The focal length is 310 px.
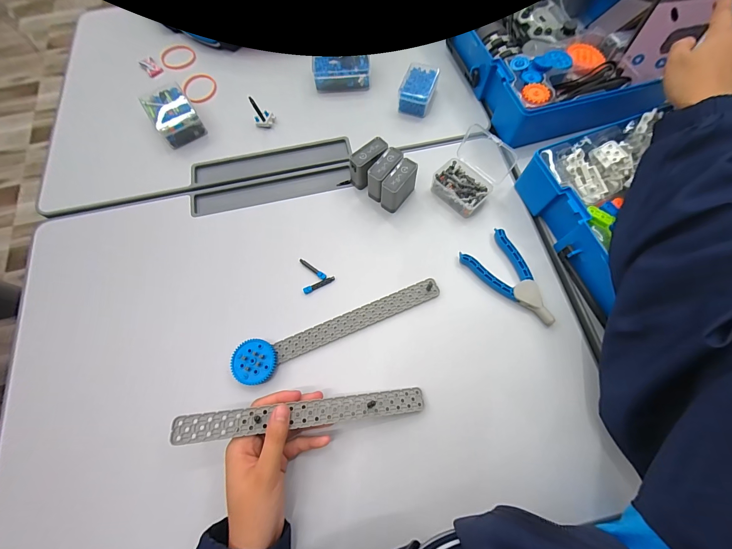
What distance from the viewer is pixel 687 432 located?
0.23 meters

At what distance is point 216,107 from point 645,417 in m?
0.69

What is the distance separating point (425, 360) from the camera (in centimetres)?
36.7

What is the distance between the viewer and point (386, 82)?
516 millimetres

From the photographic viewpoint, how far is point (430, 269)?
40.8 centimetres

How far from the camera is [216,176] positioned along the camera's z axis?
18.55 inches

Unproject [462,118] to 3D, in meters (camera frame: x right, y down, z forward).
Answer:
(0.154, -0.250, 0.493)

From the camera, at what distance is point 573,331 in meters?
0.38

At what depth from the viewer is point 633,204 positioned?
32.6 centimetres

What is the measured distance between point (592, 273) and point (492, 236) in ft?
0.40

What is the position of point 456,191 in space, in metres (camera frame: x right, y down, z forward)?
(0.124, -0.114, 0.422)

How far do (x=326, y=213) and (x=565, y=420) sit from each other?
1.270ft

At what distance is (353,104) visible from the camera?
1.685 feet

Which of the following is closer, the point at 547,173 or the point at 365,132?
the point at 547,173

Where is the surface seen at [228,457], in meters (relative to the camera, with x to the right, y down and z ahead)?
(-0.129, 0.172, 0.290)

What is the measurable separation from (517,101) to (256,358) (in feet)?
1.54

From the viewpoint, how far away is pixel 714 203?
266 mm

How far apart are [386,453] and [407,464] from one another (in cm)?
2.5

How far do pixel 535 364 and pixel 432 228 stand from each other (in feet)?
0.69

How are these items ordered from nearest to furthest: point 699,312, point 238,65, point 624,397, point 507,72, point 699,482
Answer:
point 699,482 < point 699,312 < point 624,397 < point 507,72 < point 238,65

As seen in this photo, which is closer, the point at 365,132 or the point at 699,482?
the point at 699,482

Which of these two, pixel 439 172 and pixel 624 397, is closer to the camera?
pixel 624 397

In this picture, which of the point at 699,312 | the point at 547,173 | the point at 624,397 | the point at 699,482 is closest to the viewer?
the point at 699,482
